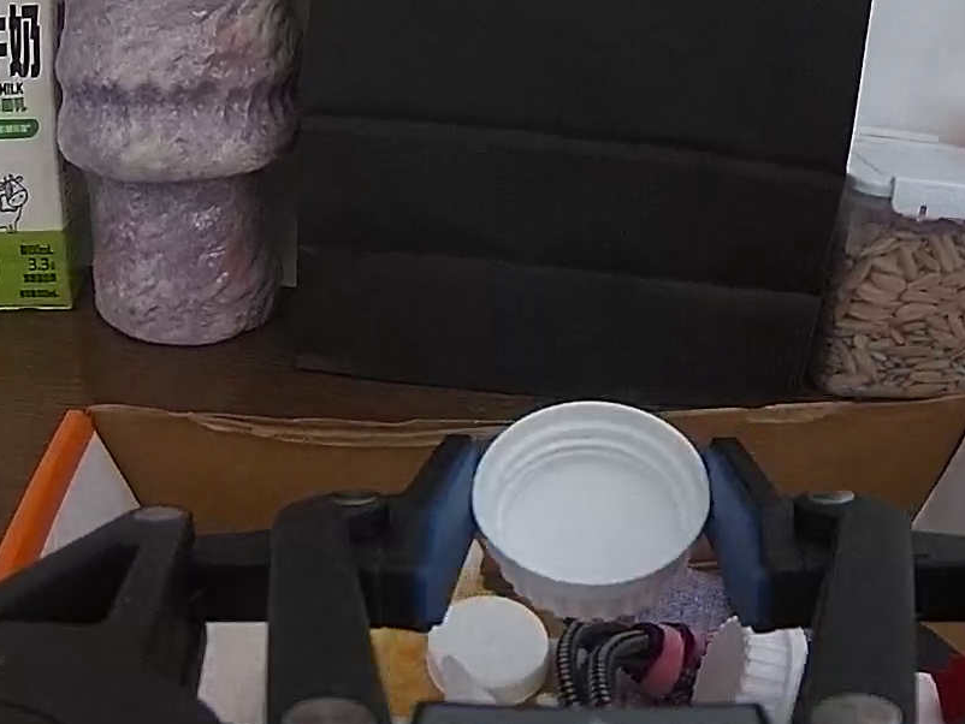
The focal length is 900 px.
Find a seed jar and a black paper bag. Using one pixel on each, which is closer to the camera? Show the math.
Seed jar: at (913, 286), depth ~ 44.0 cm
Black paper bag: at (602, 33), depth ~ 39.4 cm
Depths: 39.4 < 44.0
Closer to the camera: black paper bag
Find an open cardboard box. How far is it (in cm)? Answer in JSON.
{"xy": [314, 450], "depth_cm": 27.0}
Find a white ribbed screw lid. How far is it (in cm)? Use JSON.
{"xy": [588, 492], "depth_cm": 13.2}
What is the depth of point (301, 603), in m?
0.076
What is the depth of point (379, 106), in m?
0.402
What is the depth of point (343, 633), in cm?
7.2
